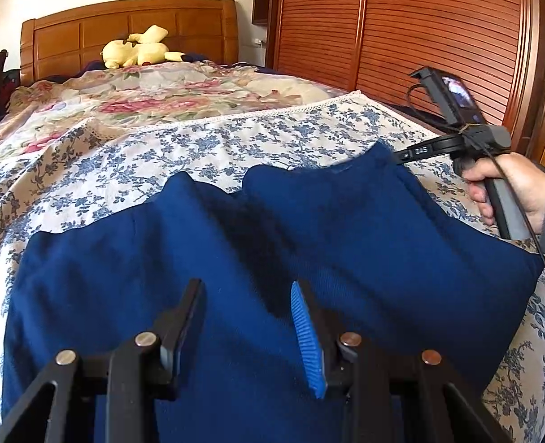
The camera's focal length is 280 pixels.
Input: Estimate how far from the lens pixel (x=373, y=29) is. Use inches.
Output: About 33.8 inches from the camera.
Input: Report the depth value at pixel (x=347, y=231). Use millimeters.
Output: 276 millimeters from the camera.
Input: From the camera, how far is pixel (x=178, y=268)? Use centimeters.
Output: Roughly 21.6 centimeters from the viewpoint.
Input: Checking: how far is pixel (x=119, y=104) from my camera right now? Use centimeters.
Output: About 78.0 centimeters from the camera.
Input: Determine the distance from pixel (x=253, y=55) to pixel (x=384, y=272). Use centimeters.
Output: I get 206.8 centimeters.
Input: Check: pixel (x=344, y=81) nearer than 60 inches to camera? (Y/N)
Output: Y
